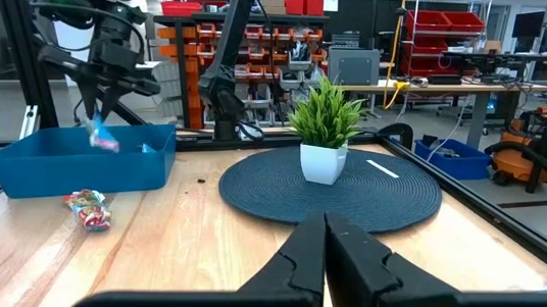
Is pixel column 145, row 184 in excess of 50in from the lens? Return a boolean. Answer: False
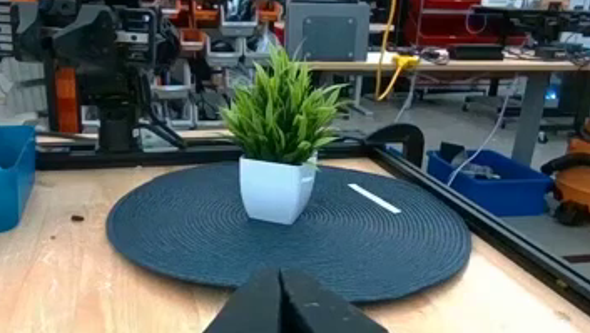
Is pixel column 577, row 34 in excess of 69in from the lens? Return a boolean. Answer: True
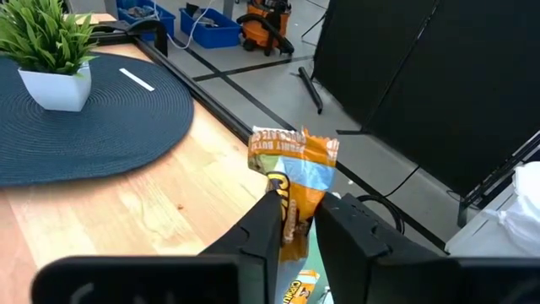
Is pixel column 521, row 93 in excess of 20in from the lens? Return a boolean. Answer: True
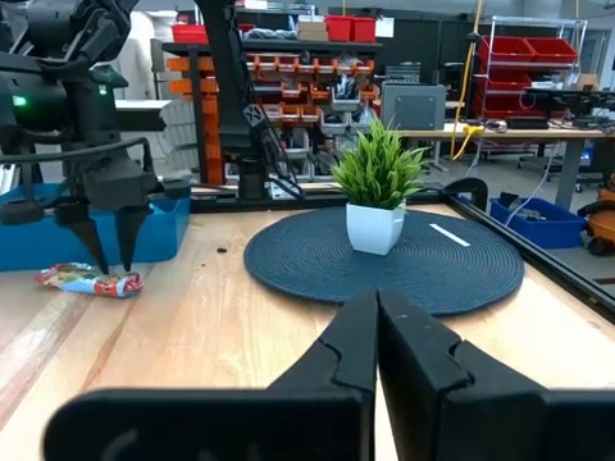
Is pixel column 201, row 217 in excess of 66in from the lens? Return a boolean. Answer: False
